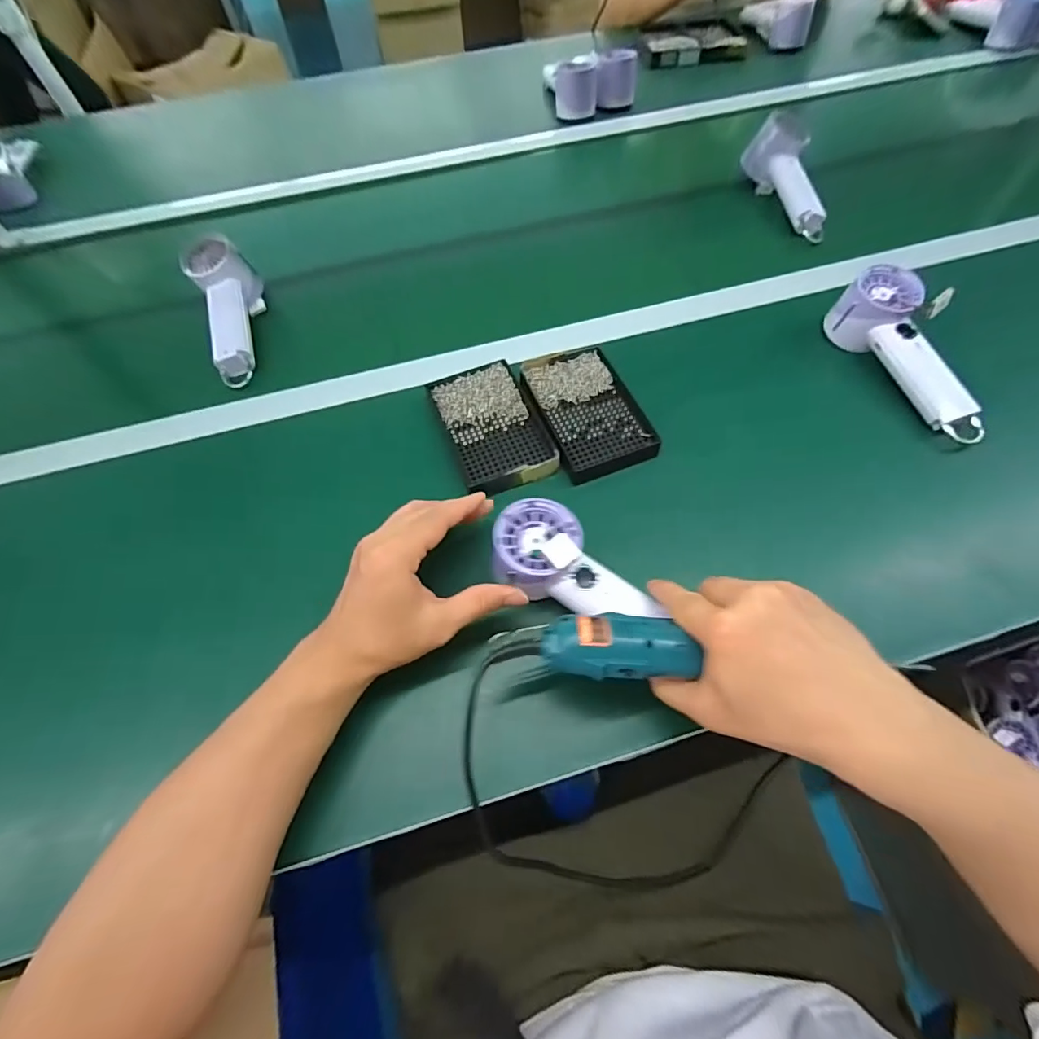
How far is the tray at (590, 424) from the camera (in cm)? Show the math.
Edge pixels: (564, 354), (619, 470)
Real span ≈ 12.8 cm
Apparent span = √((619 - 564)² + (470 - 354)²) = 128 px
Focal length ≈ 490 px
Distance from the camera = focal length × real span / apparent span = 490 × 12.8 / 128 = 49.0 cm
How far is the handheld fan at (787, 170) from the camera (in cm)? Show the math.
Edge pixels: (741, 153), (823, 236)
Real span ≈ 15.5 cm
Apparent span = √((823 - 741)² + (236 - 153)²) = 117 px
Distance from the camera = focal length × real span / apparent span = 490 × 15.5 / 117 = 64.9 cm
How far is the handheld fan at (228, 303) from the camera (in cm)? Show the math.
Edge pixels: (202, 238), (250, 381)
Real span ≈ 17.7 cm
Apparent span = √((250 - 202)² + (381 - 238)²) = 151 px
Distance from the camera = focal length × real span / apparent span = 490 × 17.7 / 151 = 57.4 cm
